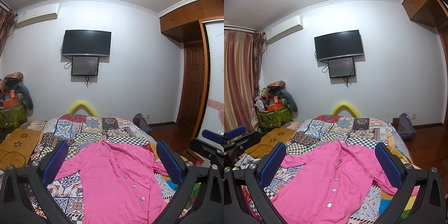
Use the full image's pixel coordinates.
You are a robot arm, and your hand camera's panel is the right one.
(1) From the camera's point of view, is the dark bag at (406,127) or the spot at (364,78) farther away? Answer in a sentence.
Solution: The spot at (364,78) is further away.
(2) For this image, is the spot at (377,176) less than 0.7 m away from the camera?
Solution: yes
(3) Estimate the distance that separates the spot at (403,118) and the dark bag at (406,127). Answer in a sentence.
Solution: I'd say 0.20 m.
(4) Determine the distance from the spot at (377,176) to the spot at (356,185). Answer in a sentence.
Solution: It's about 0.09 m.
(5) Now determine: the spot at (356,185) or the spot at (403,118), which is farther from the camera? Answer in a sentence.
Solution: The spot at (403,118) is deeper.
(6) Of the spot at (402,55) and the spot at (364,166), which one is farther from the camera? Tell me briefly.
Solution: The spot at (402,55).
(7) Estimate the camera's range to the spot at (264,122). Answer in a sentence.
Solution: That's 1.61 m.
